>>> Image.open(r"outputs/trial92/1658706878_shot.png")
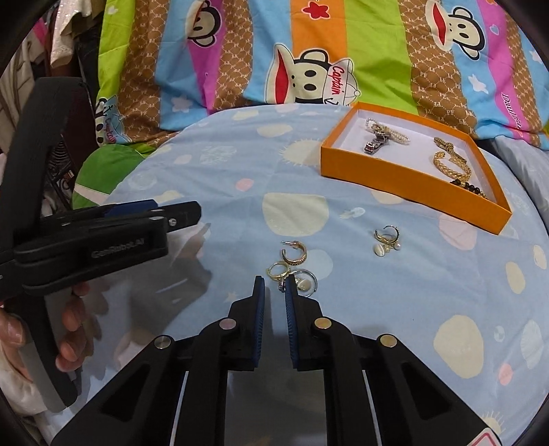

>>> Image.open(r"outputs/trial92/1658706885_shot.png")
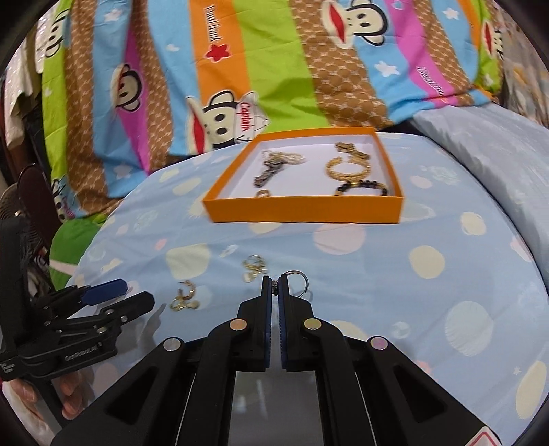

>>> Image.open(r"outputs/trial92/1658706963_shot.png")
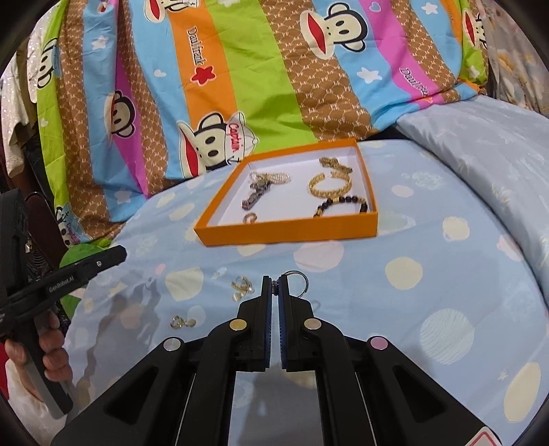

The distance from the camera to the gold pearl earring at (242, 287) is 20 cm.
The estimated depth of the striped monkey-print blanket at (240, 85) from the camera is 45 cm.
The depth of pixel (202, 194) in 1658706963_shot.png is 38 cm.
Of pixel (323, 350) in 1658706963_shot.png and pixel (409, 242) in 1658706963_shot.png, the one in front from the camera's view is pixel (323, 350) in 1658706963_shot.png.
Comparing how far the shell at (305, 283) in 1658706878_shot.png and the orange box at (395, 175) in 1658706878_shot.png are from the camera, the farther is the orange box.
